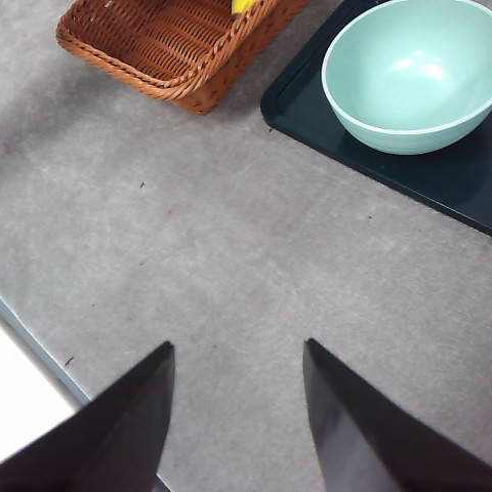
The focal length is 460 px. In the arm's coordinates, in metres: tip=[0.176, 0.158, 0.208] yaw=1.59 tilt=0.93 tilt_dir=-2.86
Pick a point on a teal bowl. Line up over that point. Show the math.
Teal bowl: pixel (416, 71)
Going straight down, the gripper lands at: (338, 441)
Gap right in the picture ≈ 0.089 m
Gap up in the picture ≈ 0.260 m
Picture right, in the arm's axes = (cos(yaw), sin(yaw)) = (cos(1.59), sin(1.59)) = (-0.019, 1.000)
Picture up, in the arm's axes = (-sin(yaw), cos(yaw)) = (-1.000, -0.019)
Move = gap right × picture right + gap up × picture up = 0.089 × (-0.019, 1.000) + 0.260 × (-1.000, -0.019) = (-0.262, 0.084) m
Goal = tip + move = (0.176, 0.158) + (-0.262, 0.084) = (-0.086, 0.242) m
Distance to move = √((-0.262)² + 0.084²) = 0.275 m
Lined up to begin with (within 0.02 m)? 0.275 ≥ 0.02, so no
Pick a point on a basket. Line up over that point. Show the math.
Basket: pixel (181, 51)
Going straight down, the gripper lands at: (338, 441)
Gap right in the picture ≈ -0.113 m
Gap up in the picture ≈ 0.356 m
Picture right, in the arm's axes = (cos(yaw), sin(yaw)) = (cos(1.59), sin(1.59)) = (-0.019, 1.000)
Picture up, in the arm's axes = (-sin(yaw), cos(yaw)) = (-1.000, -0.019)
Move = gap right × picture right + gap up × picture up = -0.113 × (-0.019, 1.000) + 0.356 × (-1.000, -0.019) = (-0.354, -0.120) m
Goal = tip + move = (0.176, 0.158) + (-0.354, -0.120) = (-0.178, 0.038) m
Distance to move = √((-0.354)² + (-0.120)²) = 0.374 m
Lined up to begin with (within 0.02 m)? 0.374 ≥ 0.02, so no
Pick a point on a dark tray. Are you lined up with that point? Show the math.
Dark tray: pixel (491, 179)
Going straight down, the gripper lands at: (338, 441)
Gap right in the picture ≈ 0.119 m
Gap up in the picture ≈ 0.161 m
Picture right, in the arm's axes = (cos(yaw), sin(yaw)) = (cos(1.59), sin(1.59)) = (-0.019, 1.000)
Picture up, in the arm's axes = (-sin(yaw), cos(yaw)) = (-1.000, -0.019)
Move = gap right × picture right + gap up × picture up = 0.119 × (-0.019, 1.000) + 0.161 × (-1.000, -0.019) = (-0.163, 0.116) m
Goal = tip + move = (0.176, 0.158) + (-0.163, 0.116) = (0.013, 0.274) m
Distance to move = √((-0.163)² + 0.116²) = 0.200 m
Lined up (within 0.02 m)? 0.200 ≥ 0.02, so no
